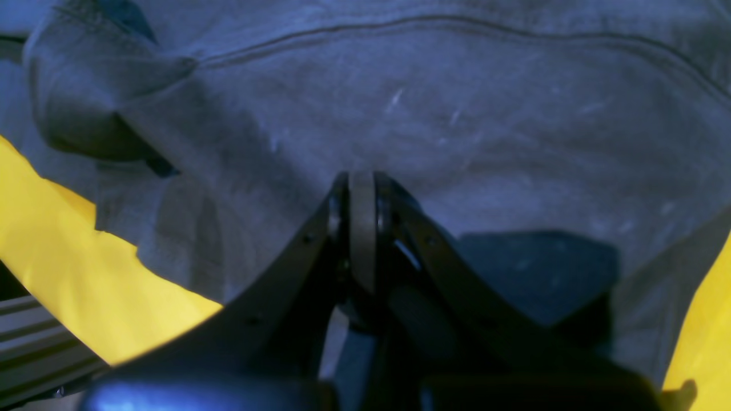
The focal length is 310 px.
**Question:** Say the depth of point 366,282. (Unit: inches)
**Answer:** 3.7 inches

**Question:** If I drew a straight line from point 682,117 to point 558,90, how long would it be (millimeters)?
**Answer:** 38 millimeters

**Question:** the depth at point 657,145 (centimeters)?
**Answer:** 9.9 centimeters

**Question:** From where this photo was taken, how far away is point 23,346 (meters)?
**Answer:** 0.232 meters

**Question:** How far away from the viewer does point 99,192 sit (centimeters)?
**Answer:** 15.8 centimeters

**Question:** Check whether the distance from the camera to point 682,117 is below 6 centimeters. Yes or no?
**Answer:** no

